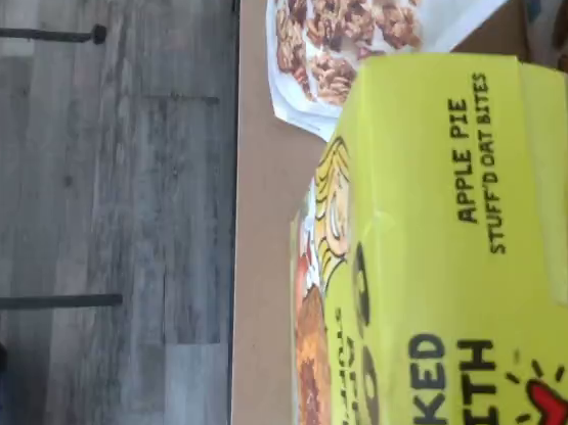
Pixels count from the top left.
distance from camera to the point at (150,224)?
1.020 metres

what is distance of the point at (181,388) to the camera
0.951 metres

The point at (201,35) or the point at (273,16), which one's closer?
the point at (273,16)

Pick the farther one: the point at (260,217) or the point at (159,332).
the point at (159,332)

Tell me if the point at (91,61) is beyond 1.5 metres from the camera. True or false?
false

